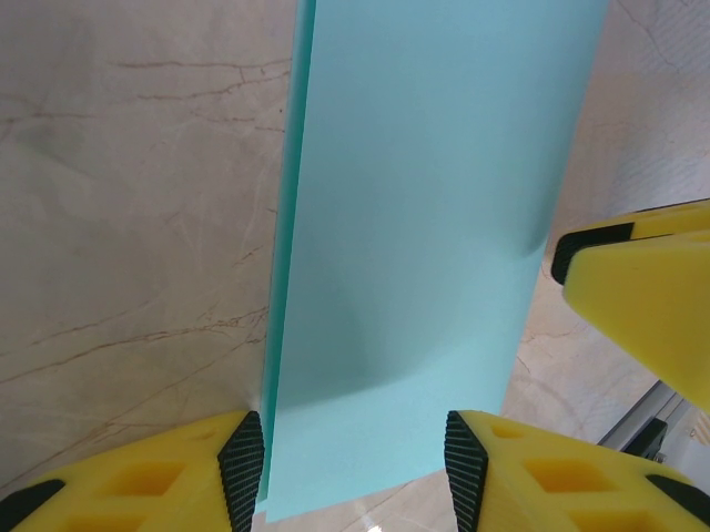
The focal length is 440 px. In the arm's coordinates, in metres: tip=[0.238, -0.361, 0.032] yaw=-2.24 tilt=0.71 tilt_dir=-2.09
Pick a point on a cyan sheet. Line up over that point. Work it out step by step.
Cyan sheet: at (433, 124)
Going straight down, the gripper lands at: (314, 401)
Offset right in the image ≈ 0.034 m
Offset up in the image ≈ 0.062 m
Image right, in the arm's axes = (cos(yaw), sin(yaw)) = (cos(-2.24), sin(-2.24)) = (-0.620, -0.784)
Image up, in the arm's axes = (-sin(yaw), cos(yaw)) = (0.784, -0.620)
Move = offset right * image right + offset up * image up = 0.034 * (-0.620, -0.784) + 0.062 * (0.784, -0.620) = (0.028, -0.065) m
New position = tip + move = (0.238, -0.361) + (0.028, -0.065) = (0.266, -0.426) m
Length of the move = sqrt(0.028^2 + (-0.065)^2) = 0.071 m
Lined up already (within 0.02 m)? 0.071 >= 0.02, so no
